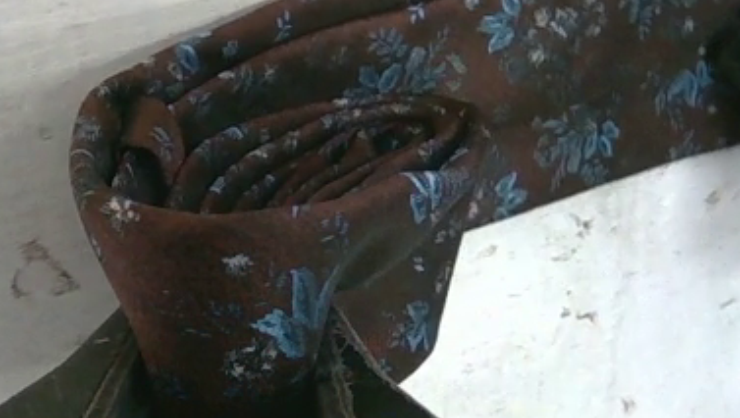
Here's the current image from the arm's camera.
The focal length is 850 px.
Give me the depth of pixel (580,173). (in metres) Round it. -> Estimated at 0.23 m.
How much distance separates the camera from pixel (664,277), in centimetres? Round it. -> I'd estimate 27 cm.
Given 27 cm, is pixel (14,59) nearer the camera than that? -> Yes.
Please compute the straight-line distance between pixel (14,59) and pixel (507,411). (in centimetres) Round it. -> The distance is about 17 cm.
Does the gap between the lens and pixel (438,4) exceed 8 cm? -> Yes.
